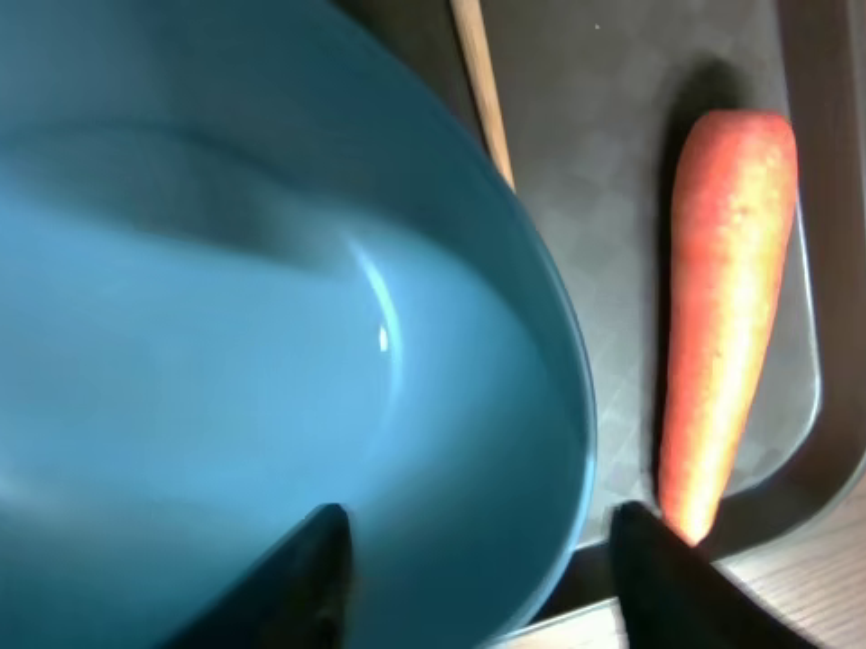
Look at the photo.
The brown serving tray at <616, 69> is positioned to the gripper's right.
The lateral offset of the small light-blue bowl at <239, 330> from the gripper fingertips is 6.6 centimetres left.
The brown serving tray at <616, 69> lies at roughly 15.4 centimetres from the camera.
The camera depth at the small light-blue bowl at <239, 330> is 16.0 centimetres.
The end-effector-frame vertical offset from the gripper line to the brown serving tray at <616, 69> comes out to 6.5 centimetres up.
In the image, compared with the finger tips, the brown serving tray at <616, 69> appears higher.
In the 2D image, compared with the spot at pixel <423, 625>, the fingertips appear higher.
